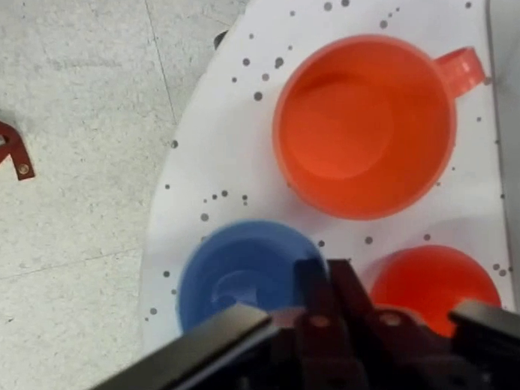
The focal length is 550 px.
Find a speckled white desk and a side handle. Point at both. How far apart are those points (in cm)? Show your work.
Speckled white desk: pixel (221, 161), depth ≈ 21.5 cm
Side handle: pixel (463, 71), depth ≈ 17.3 cm
Offset in the image plane ≈ 8.0 cm
Depth offset = 21.5 - 17.3 = 4.2 cm
Total distance = √(offset in the image plane² + depth offset²) = √(8.0² + 4.2²) = 9.0 cm
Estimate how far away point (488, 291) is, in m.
0.197
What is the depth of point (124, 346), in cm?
84.0
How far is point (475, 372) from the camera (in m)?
0.100
